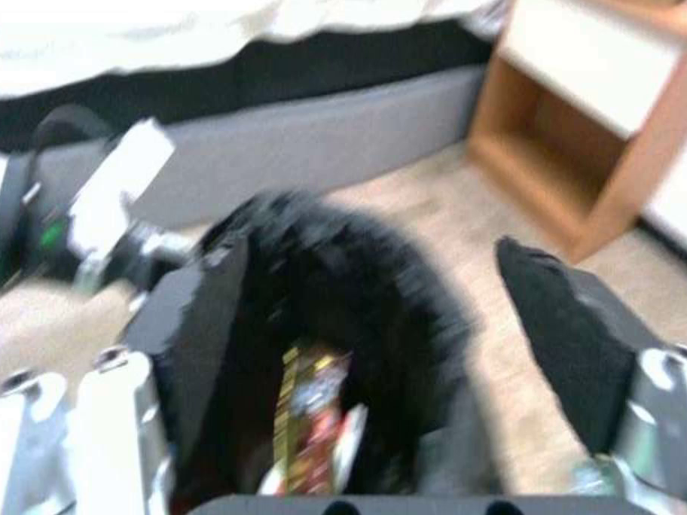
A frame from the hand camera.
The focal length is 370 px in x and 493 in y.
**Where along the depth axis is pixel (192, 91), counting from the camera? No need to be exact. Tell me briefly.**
The depth of pixel (192, 91) is 27 inches.

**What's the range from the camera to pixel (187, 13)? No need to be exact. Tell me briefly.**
From the lens, pixel (187, 13) is about 22 inches away.

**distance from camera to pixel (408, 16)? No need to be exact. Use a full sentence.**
Relative to the camera, pixel (408, 16) sits at a depth of 32 inches.

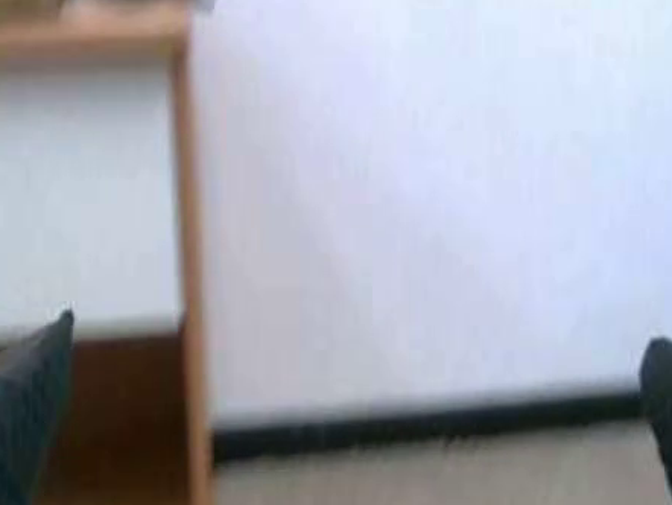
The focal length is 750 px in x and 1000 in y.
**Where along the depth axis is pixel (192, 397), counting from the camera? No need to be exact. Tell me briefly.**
The depth of pixel (192, 397) is 23 inches.

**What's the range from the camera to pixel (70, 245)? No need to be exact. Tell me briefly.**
From the lens, pixel (70, 245) is about 21 inches away.

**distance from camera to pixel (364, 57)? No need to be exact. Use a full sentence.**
Relative to the camera, pixel (364, 57) sits at a depth of 35 inches.

